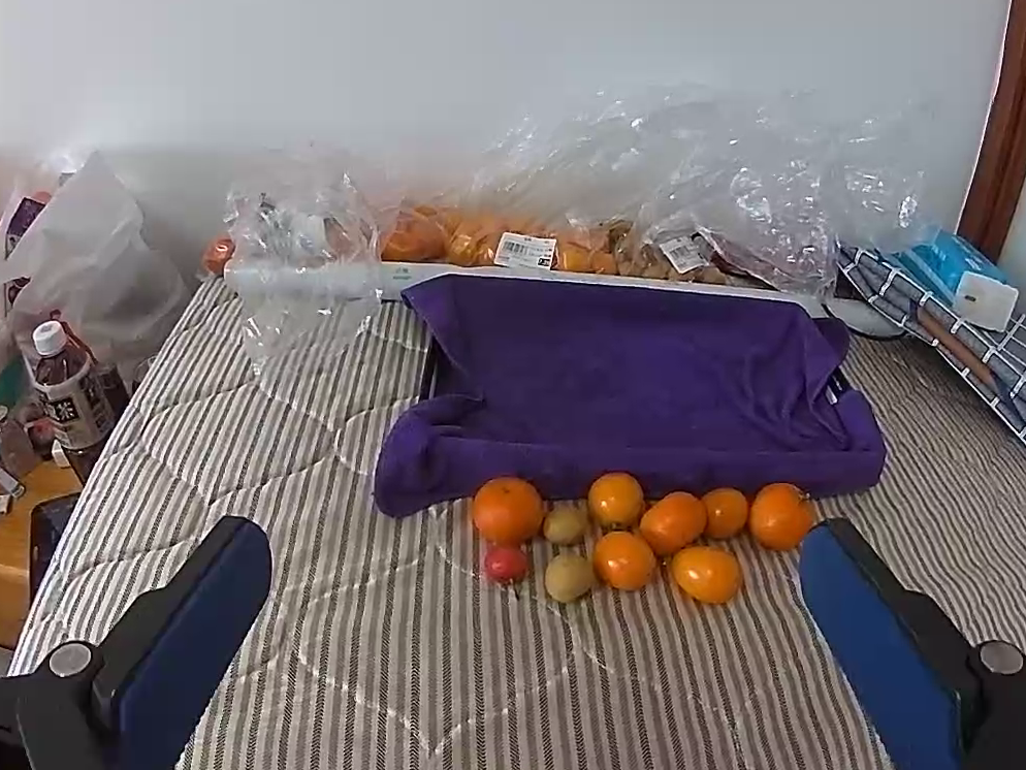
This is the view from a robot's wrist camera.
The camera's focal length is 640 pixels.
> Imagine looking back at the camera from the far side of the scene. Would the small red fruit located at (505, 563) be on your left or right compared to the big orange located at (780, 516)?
right
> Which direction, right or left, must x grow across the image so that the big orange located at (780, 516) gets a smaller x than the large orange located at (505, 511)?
left
